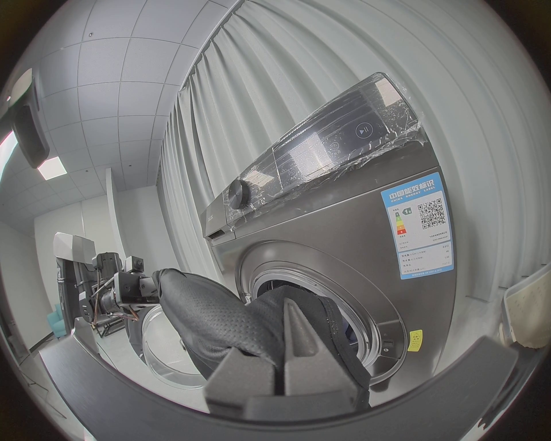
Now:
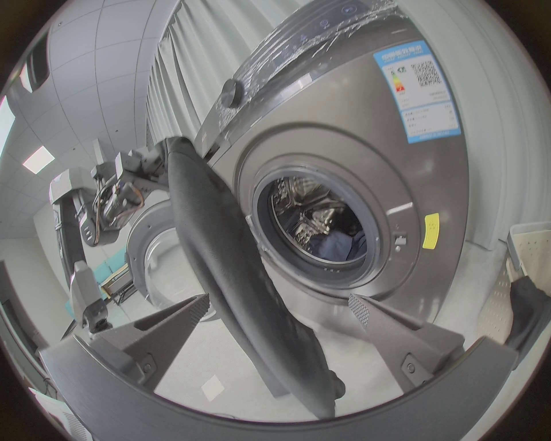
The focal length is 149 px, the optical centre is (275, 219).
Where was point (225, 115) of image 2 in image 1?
[232, 211]
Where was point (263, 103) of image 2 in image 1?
[267, 215]
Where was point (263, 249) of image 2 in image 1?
hidden
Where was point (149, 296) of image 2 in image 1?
[143, 356]
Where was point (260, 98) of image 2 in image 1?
[265, 209]
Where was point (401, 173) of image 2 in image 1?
[390, 299]
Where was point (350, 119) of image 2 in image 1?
[348, 252]
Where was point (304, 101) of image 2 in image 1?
[306, 227]
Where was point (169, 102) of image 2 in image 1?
[183, 155]
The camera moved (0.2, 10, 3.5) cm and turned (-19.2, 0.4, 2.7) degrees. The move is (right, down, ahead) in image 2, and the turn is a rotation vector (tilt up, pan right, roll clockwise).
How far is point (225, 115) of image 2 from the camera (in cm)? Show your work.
Same point in image 1: (232, 211)
Lens distortion: too large to triangulate
Depth ≈ 26.7 cm
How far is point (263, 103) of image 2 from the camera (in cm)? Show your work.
Same point in image 1: (267, 215)
Lens distortion: too large to triangulate
Depth ≈ 20.7 cm
